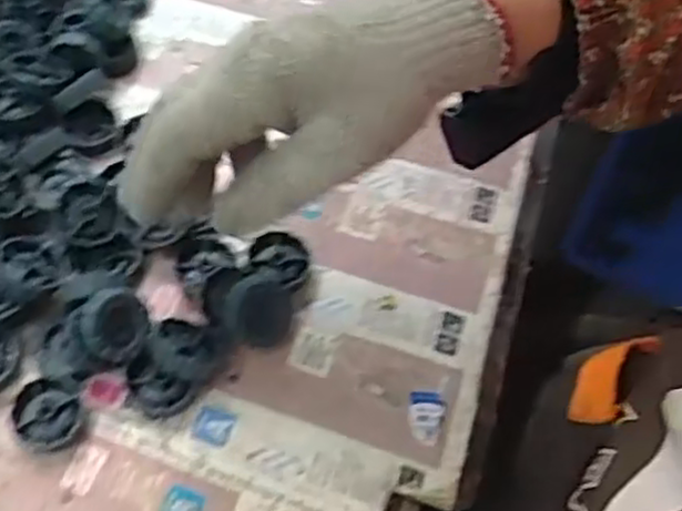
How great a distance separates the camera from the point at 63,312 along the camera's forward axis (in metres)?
0.450

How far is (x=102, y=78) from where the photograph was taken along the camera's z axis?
21.11 inches

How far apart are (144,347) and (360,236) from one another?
0.150 metres

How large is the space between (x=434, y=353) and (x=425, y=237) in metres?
0.077

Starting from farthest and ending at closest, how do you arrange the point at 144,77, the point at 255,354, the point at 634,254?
the point at 634,254 → the point at 144,77 → the point at 255,354

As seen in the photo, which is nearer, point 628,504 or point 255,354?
point 628,504

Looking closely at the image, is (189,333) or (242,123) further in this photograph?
(189,333)

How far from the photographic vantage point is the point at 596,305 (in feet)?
2.014

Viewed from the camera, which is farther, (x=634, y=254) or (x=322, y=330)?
(x=634, y=254)

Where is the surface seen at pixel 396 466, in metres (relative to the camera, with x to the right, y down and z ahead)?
(0.028, 0.109, 0.441)

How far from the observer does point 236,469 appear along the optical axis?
1.417 ft

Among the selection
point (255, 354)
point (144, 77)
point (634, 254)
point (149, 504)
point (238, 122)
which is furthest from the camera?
point (634, 254)

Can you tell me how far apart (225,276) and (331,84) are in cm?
15.6

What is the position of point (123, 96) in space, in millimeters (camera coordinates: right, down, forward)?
(-148, -108, 549)

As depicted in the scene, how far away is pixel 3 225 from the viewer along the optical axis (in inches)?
18.09

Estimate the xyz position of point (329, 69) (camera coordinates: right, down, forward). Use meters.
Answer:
(-0.005, -0.078, 0.342)

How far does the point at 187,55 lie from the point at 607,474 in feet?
1.232

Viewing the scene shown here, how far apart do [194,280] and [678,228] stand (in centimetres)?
102.6

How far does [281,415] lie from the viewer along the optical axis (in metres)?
0.451

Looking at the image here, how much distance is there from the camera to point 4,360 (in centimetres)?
43.7

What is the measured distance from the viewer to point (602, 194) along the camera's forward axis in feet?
4.072

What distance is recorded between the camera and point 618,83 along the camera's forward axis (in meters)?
0.414

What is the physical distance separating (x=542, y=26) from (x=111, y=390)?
28.7 centimetres
